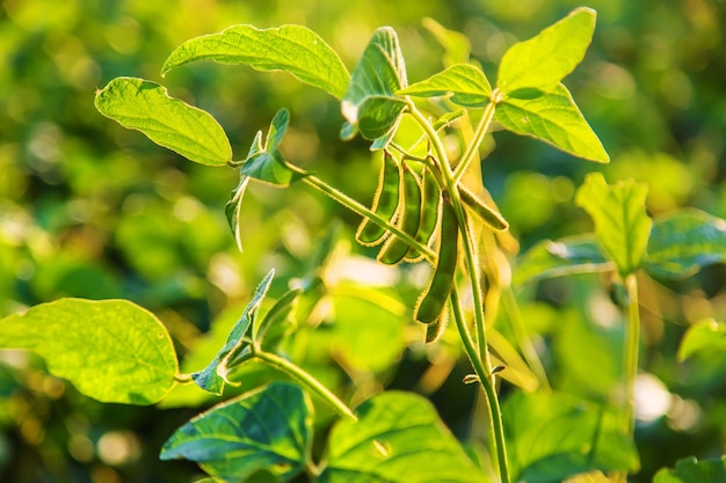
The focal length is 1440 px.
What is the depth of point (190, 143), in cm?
57.1
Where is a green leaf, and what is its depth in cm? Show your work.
Pixel: (270, 53)
Edges: (175, 49), (345, 67)
Size in pixels = √((345 − 175)² + (67 − 49)²) = 171 px
Actual size ≈ 6.5 cm
Distance = focal length × actual size ÷ size in pixels = 1440 × 6.5 ÷ 171 = 54.7 cm
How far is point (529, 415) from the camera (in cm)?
73.4
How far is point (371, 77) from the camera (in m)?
0.518
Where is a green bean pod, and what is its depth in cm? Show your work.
Pixel: (441, 269)
Edges: (428, 323), (452, 205)
Size in pixels = √((452 − 428)² + (323 − 205)²) = 120 px
Actual size ≈ 4.7 cm
Distance = focal length × actual size ÷ size in pixels = 1440 × 4.7 ÷ 120 = 56.4 cm
